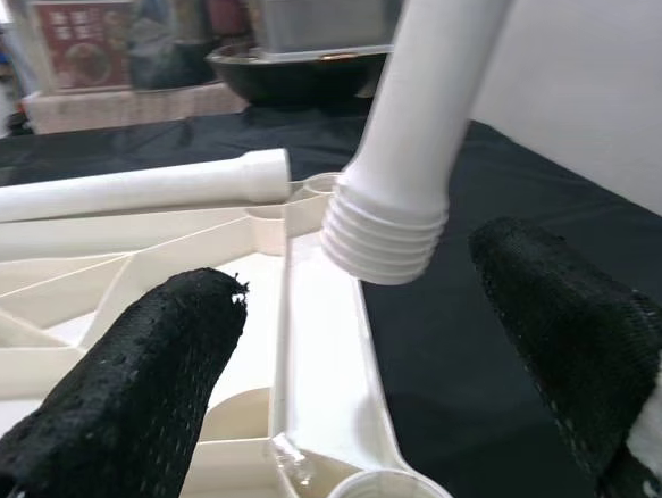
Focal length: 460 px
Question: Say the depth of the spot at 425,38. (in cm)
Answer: 14.8

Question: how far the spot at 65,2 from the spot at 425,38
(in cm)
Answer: 106.7

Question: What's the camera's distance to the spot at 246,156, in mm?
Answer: 409

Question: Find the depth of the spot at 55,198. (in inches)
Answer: 14.9

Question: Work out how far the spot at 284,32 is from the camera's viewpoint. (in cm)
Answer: 76.0

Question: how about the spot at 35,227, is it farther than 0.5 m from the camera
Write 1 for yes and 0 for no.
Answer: 0

